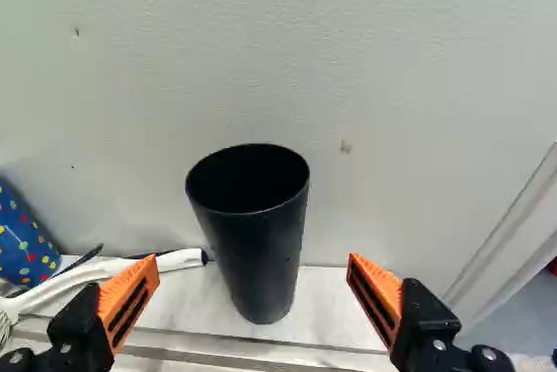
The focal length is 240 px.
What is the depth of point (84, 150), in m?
0.243
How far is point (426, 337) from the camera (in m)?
0.110
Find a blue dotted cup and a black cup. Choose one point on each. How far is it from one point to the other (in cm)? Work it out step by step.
Blue dotted cup: pixel (7, 235), depth ~ 27.1 cm
Black cup: pixel (254, 242), depth ~ 15.9 cm
Gap in the image plane ~ 28.2 cm
Depth gap = 27.1 - 15.9 = 11.2 cm
Total distance = sqrt(gap in the image plane**2 + depth gap**2) = sqrt(28.2**2 + 11.2**2) = 30.3 cm
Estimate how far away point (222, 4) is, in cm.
15.4
